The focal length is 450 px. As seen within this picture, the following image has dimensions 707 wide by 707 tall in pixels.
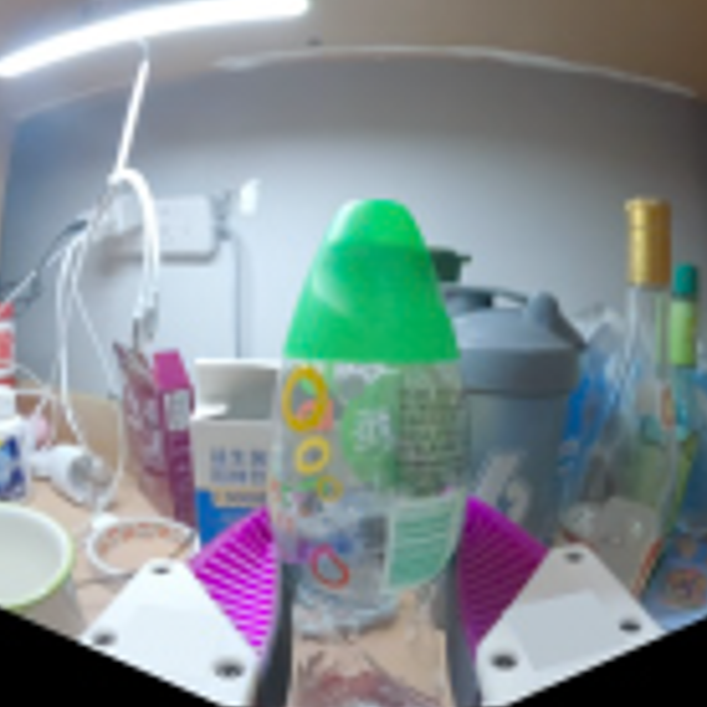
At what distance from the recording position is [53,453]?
0.372 metres

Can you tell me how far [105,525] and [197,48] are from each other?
44.7cm

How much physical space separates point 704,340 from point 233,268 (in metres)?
0.514

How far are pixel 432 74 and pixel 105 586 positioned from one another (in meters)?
0.623

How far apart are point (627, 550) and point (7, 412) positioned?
494 millimetres

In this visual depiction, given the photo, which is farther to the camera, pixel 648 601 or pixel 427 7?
pixel 427 7

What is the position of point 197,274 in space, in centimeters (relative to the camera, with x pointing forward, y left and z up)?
(55.3, 20.4, 10.1)

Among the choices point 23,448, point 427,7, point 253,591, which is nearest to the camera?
point 253,591

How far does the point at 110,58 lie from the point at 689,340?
578mm

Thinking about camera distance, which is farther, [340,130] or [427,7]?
[340,130]

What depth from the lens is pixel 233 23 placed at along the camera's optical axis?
29.8 cm

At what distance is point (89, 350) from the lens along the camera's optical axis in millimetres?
586

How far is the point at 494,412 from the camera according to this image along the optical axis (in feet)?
0.717

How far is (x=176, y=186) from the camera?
54.4 centimetres

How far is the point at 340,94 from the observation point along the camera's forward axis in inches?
19.44

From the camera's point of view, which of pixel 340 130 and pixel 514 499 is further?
pixel 340 130

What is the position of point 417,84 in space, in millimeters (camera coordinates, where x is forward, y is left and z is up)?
(477, -78, 329)

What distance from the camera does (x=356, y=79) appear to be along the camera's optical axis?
48.7 centimetres

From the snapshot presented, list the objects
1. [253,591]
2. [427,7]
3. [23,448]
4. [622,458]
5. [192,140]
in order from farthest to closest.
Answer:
[192,140], [23,448], [427,7], [622,458], [253,591]

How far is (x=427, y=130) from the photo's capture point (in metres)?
0.485

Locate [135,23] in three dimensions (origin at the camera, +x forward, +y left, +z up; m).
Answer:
(0.228, 0.162, 0.234)

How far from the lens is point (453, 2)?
0.862 ft

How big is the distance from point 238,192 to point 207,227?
6.1cm
